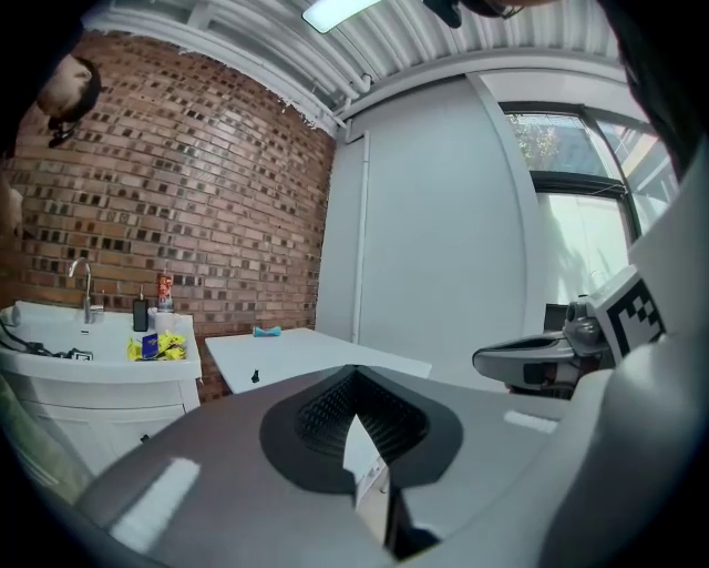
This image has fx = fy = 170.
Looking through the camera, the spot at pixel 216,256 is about 0.721 m away.
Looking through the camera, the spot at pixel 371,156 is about 1.089 m away.
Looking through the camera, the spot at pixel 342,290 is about 1.147 m away.
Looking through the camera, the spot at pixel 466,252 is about 0.704 m away.
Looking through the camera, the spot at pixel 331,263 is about 1.232 m away.
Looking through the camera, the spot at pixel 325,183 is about 1.287 m away.
